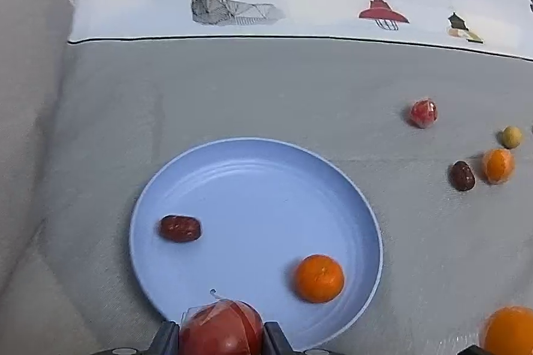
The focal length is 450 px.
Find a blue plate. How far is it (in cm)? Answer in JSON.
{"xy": [270, 204], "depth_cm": 37.4}
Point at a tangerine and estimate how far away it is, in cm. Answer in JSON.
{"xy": [320, 279], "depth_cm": 31.6}
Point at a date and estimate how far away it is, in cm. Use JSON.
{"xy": [174, 228], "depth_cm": 34.3}
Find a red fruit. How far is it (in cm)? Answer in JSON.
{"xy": [220, 342], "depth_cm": 13.4}
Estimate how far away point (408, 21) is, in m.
0.560
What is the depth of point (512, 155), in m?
0.433
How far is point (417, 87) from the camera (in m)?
0.483
